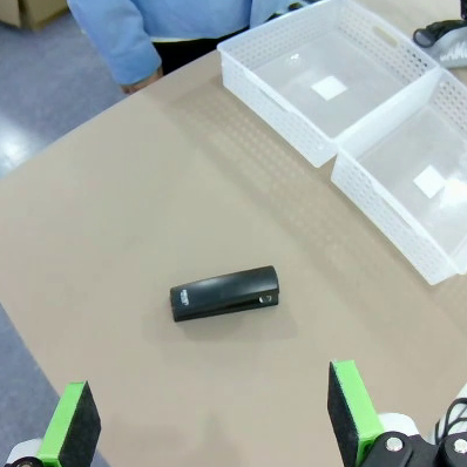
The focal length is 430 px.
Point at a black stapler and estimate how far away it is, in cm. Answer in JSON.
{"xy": [225, 293], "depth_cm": 43.4}
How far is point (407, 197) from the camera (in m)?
0.52
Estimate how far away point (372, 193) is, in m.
0.47
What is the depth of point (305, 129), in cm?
49.6
